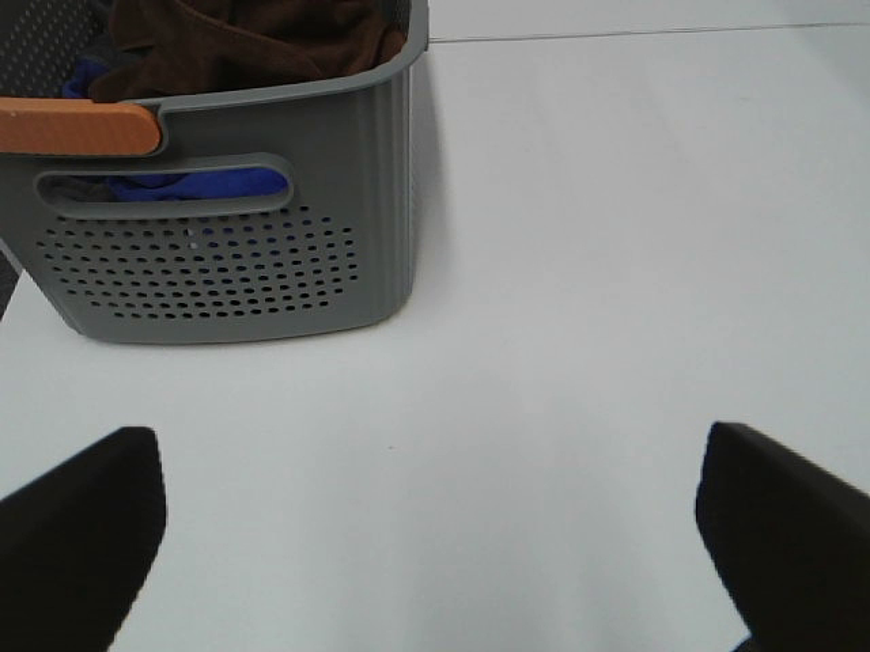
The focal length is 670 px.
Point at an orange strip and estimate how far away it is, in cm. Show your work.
Pixel: (75, 129)
Opposite edges: (79, 155), (81, 99)
Apparent size = sqrt((81 - 79)^2 + (155 - 99)^2) = 56 px
Actual size: about 2.4 cm
Depth = focal length * actual size / apparent size = 670 * 2.4 / 56 = 28.7 cm
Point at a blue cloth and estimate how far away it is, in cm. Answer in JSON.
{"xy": [205, 184], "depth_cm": 33.8}
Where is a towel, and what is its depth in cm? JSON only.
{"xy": [246, 41], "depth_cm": 42.8}
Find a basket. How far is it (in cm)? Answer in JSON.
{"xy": [233, 260], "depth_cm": 37.0}
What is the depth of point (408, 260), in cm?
43.1
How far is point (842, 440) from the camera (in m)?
0.390
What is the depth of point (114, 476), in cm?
10.2
